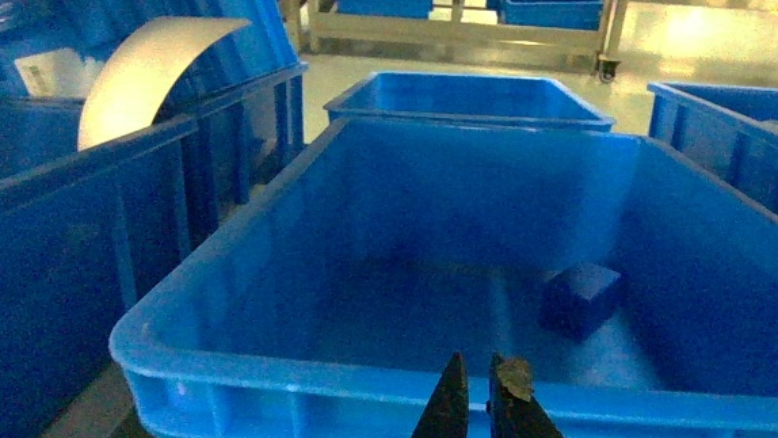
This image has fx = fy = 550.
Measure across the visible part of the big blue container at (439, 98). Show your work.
Physical size ≈ 31.8 cm
Endpoints: (339, 95), (590, 104)
Size in pixels = √((590 − 339)² + (104 − 95)²) = 251 px
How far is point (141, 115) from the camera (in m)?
0.471
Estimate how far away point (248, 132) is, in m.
0.716
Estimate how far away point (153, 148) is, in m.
0.452
